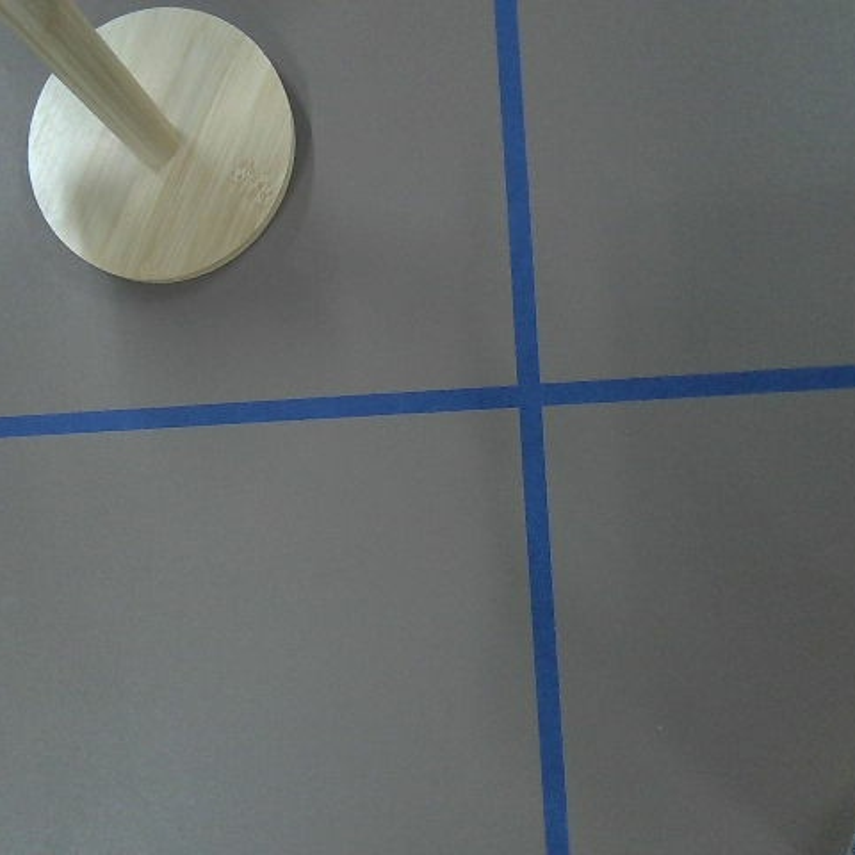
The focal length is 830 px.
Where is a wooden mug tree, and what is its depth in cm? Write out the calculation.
Position in the image: (159, 186)
Endpoints: (30, 153), (284, 91)
Apparent size = sqrt((284 - 30)^2 + (153 - 91)^2) = 261 px
Physical size: about 12.3 cm
Depth = focal length * physical size / apparent size = 830 * 12.3 / 261 = 39.1 cm
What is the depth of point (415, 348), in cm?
37.7
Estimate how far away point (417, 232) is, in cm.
37.8
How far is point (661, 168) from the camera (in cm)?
36.5
